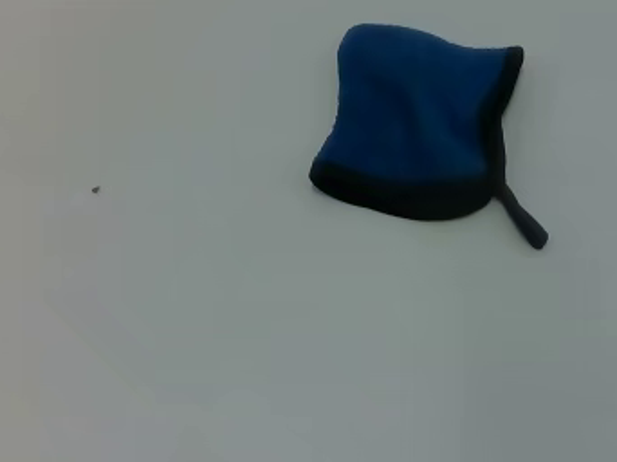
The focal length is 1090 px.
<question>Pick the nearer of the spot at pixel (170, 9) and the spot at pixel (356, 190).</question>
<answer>the spot at pixel (356, 190)</answer>
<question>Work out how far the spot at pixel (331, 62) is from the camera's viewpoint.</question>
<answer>25.7 in</answer>
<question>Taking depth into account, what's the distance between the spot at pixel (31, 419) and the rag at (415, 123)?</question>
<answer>9.9 in</answer>
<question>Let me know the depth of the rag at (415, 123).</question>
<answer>23.7 in</answer>
